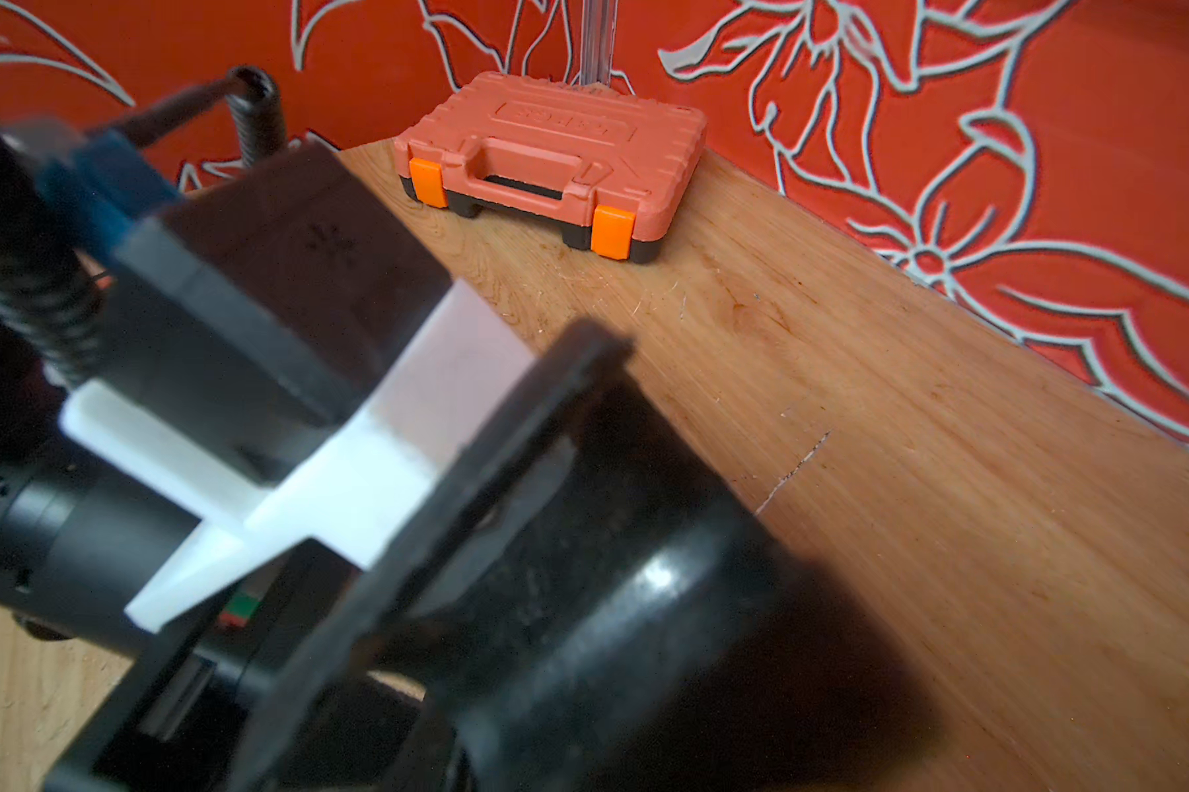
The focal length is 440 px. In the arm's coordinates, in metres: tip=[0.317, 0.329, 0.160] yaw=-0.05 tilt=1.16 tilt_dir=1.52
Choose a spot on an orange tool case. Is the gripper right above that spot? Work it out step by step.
Orange tool case: at (547, 156)
Spot straight below the gripper: (547, 719)
Offset right in the image ≈ -0.006 m
Offset up in the image ≈ 0.389 m
Image right, in the arm's axes = (cos(yaw), sin(yaw)) = (cos(-0.05), sin(-0.05)) = (0.999, -0.050)
Image up, in the arm's axes = (-sin(yaw), cos(yaw)) = (0.050, 0.999)
Move = offset right × image right + offset up × image up = -0.006 × (0.999, -0.050) + 0.389 × (0.050, 0.999) = (0.013, 0.389) m
New position = tip + move = (0.317, 0.329) + (0.013, 0.389) = (0.330, 0.718) m
Distance to move = √(0.013² + 0.389²) = 0.389 m
Lined up (within 0.02 m)? 0.389 ≥ 0.02, so no
